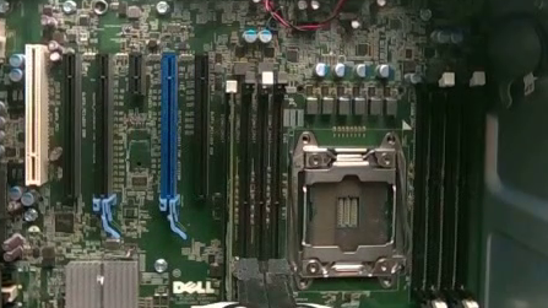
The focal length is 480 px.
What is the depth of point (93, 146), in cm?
31.0
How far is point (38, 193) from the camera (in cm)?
30.9
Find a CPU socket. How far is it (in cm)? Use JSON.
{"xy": [351, 207], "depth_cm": 31.6}
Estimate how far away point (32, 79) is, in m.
0.29
